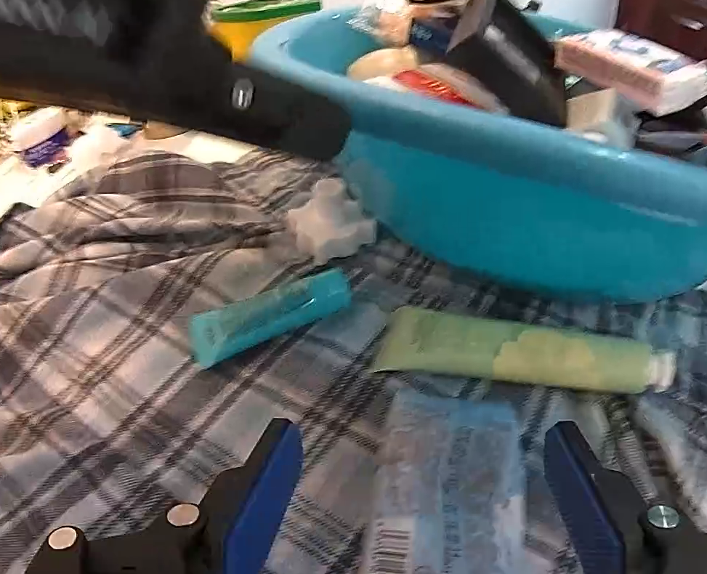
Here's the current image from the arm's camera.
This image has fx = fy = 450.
> The spot at 333,401 is how far from the spot at 396,492? Report lengths in centimeters.
About 5.4 cm.
> Guess how far the spot at 336,256 is from the lens. Report lengths in centimeters.
About 21.8 cm.
> What distance is the spot at 115,469 from the camera at? Report lengths in centimeters.
About 14.2 cm.
> How far from the camera would you say the spot at 333,401 is? Report lengths in centimeters.
About 16.3 cm.
> Give the depth of the spot at 110,203 relative to the camera. Report lengths in centimeters.
About 26.1 cm.
> quick q: the spot at 396,492 under 17 cm from the cam?
Yes.
> Given the spot at 386,571 and the spot at 174,486, return the one closer to the camera.
The spot at 386,571.
> Between the spot at 386,571 and the spot at 174,486, how far is it? Report lengths in centimeters.
About 8.4 cm.
